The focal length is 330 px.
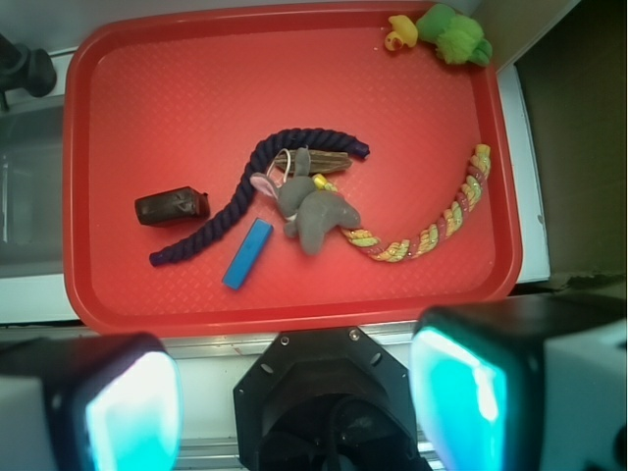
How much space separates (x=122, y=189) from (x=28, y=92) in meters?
0.151

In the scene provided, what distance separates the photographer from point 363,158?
0.988 feet

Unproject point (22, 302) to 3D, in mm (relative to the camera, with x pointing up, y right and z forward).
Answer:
(-62, -273, 298)

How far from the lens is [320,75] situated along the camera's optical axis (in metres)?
0.307

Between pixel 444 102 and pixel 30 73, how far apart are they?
1.323 feet

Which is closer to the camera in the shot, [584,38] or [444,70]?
[584,38]

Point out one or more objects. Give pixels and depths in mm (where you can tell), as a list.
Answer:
- small blue rectangular block (246, 253): 273 mm
- dark navy-blue braided rope (230, 207)
- grey plush mouse (314, 209): 251 mm

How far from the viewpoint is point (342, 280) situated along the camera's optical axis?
0.294 m

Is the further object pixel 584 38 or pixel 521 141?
pixel 521 141

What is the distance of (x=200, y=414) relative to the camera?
0.952 feet

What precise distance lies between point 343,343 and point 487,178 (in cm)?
20.5

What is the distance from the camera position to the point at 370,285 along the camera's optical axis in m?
0.294

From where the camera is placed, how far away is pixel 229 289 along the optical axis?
291 millimetres

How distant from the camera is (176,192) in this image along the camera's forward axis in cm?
26.3

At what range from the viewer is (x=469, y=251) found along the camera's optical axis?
0.299 meters

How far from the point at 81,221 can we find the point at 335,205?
23.2 cm

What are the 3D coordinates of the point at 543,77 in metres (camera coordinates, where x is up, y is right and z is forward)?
(0.155, 0.233, 0.284)
